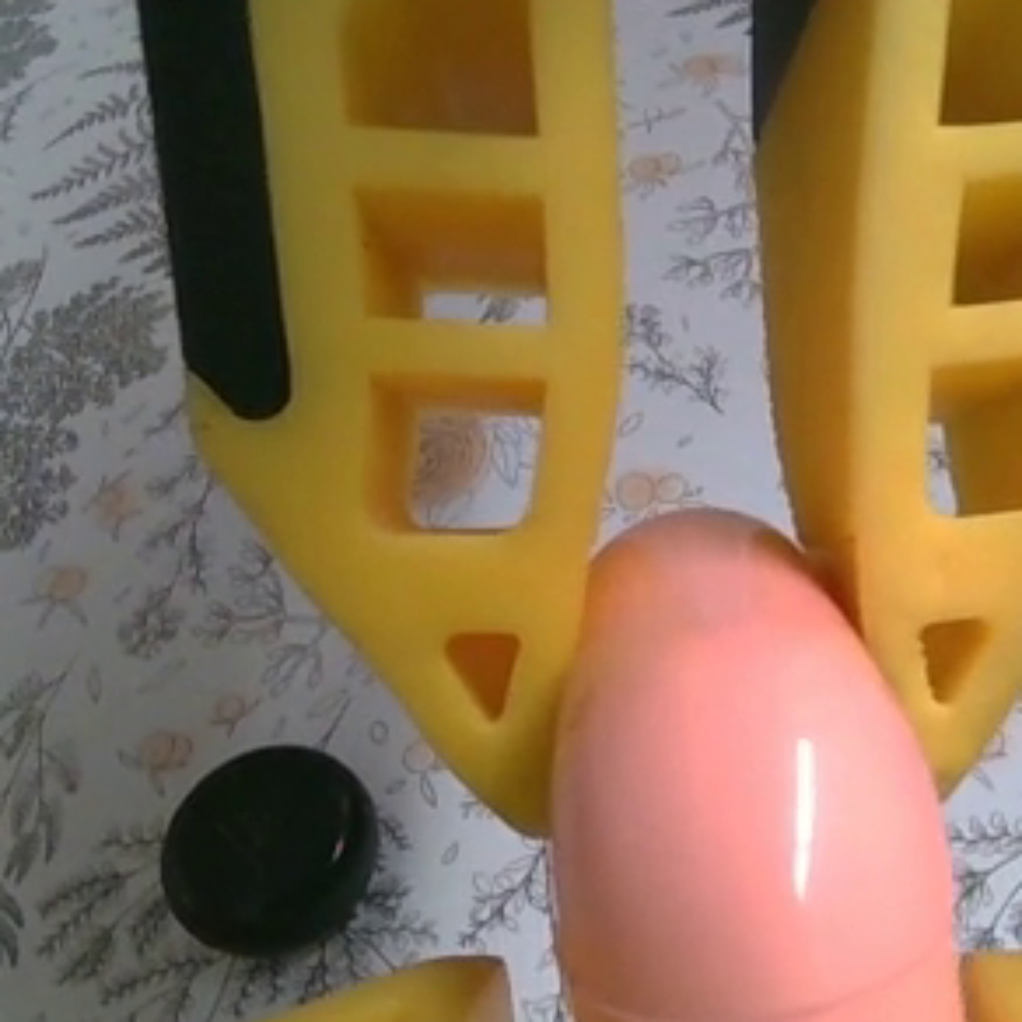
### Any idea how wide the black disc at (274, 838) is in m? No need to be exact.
0.05

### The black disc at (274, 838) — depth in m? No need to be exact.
0.31

